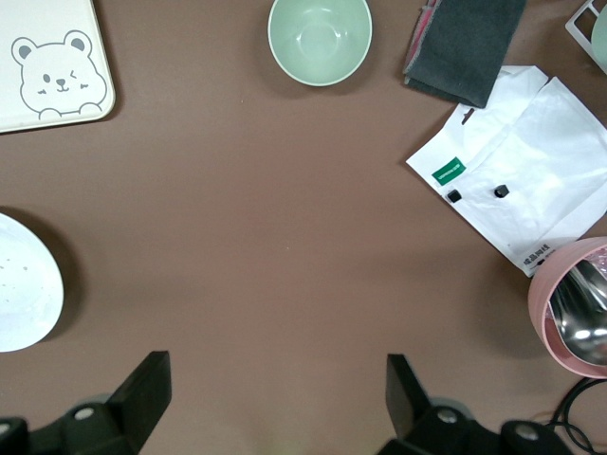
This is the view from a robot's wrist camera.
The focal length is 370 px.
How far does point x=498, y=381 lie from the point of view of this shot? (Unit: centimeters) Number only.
60.6

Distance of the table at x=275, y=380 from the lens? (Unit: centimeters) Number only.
60.4

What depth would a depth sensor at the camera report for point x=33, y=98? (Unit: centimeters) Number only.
48.6

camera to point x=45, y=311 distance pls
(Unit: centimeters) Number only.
54.7

